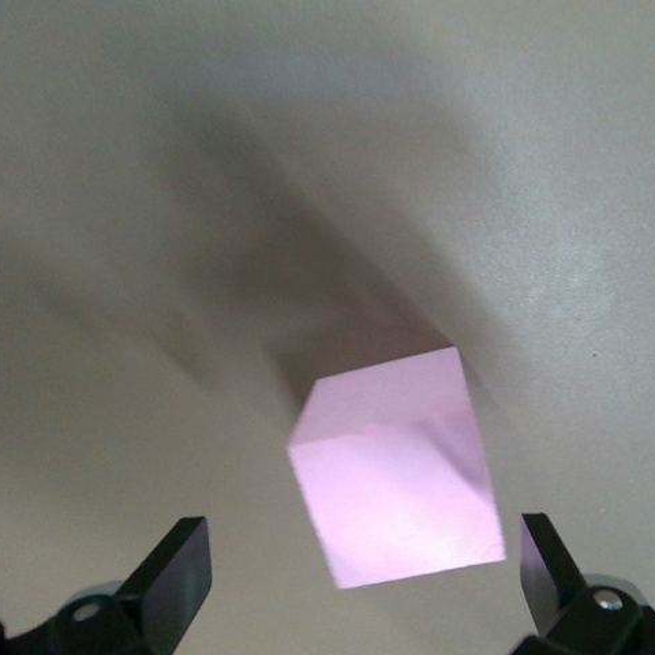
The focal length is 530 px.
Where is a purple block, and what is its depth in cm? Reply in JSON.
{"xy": [388, 457], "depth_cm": 16.6}
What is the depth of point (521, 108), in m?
0.189
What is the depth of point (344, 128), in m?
0.194
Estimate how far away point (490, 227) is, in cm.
20.2
